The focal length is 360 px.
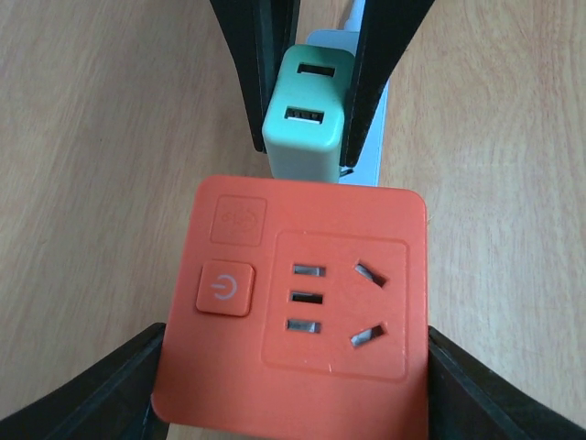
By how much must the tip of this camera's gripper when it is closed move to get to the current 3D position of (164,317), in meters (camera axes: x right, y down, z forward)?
(-0.061, 0.014, 0.076)

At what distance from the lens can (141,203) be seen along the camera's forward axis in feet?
0.621

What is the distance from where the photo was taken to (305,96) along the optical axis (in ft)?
0.383

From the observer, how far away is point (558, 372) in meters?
0.157

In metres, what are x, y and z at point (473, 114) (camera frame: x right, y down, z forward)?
(0.101, -0.057, 0.196)

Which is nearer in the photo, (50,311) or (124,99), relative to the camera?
(50,311)

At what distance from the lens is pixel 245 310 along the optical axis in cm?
8.0

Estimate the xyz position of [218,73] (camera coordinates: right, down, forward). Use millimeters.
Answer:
(-42, -85, 211)

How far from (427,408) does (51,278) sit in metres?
0.183

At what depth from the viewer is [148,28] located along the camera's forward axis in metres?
0.224

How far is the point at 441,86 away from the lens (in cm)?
20.2

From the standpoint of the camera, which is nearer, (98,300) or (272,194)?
(272,194)

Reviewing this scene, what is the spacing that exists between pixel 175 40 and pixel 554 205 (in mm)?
232

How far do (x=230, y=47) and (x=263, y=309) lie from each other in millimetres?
79

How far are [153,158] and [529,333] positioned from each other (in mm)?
206

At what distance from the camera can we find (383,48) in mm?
97

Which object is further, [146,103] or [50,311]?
[146,103]

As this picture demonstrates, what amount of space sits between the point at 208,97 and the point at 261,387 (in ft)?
0.568

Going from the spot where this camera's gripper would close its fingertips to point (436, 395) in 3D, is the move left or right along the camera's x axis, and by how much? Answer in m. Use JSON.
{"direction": "right", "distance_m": 0.032}

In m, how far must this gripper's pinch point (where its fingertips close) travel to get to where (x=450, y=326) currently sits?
0.102

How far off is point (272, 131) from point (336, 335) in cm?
6.6

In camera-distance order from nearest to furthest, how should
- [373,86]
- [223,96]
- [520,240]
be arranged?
[373,86] → [520,240] → [223,96]

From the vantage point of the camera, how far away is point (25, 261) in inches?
7.19

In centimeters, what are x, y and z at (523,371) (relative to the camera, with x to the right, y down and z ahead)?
(10.3, 6.8, 15.7)

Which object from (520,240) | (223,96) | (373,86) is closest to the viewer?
(373,86)

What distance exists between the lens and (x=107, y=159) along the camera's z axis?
198mm

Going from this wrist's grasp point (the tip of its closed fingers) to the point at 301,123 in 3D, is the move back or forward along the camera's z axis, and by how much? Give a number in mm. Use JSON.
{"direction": "forward", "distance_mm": 18}
